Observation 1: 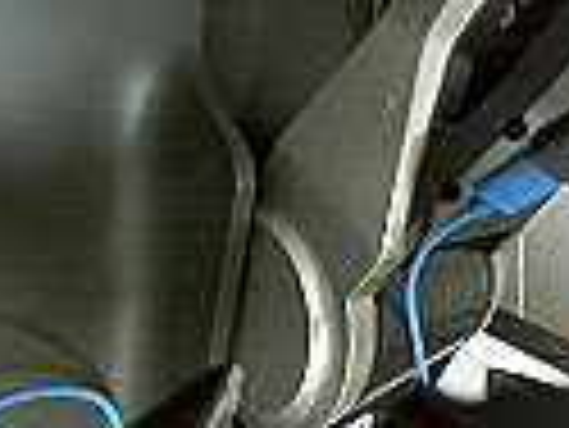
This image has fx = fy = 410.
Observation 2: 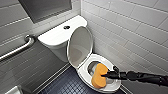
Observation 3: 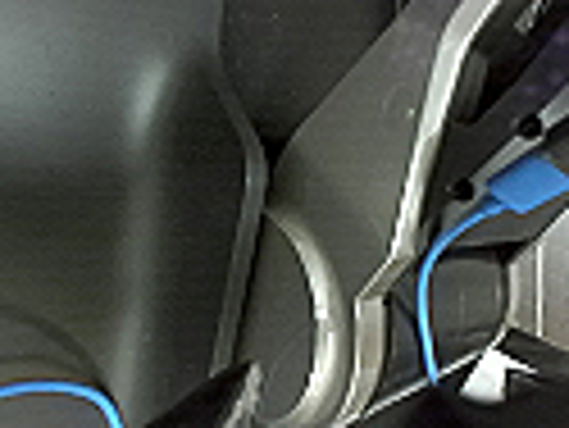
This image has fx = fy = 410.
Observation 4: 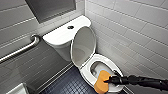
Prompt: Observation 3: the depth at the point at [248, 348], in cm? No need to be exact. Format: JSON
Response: {"result_cm": 19}

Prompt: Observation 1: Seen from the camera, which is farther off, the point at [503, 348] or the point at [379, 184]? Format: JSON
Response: {"result": "point at [503, 348]"}

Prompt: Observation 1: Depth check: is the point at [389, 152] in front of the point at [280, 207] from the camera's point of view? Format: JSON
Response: {"result": true}

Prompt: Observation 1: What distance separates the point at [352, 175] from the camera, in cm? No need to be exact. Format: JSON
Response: {"result_cm": 16}

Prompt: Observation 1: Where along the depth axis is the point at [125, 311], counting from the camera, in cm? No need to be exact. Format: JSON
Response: {"result_cm": 19}

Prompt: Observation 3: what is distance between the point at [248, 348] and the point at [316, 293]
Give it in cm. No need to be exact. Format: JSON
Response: {"result_cm": 5}

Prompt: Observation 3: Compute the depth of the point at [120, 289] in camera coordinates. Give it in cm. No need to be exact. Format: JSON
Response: {"result_cm": 19}

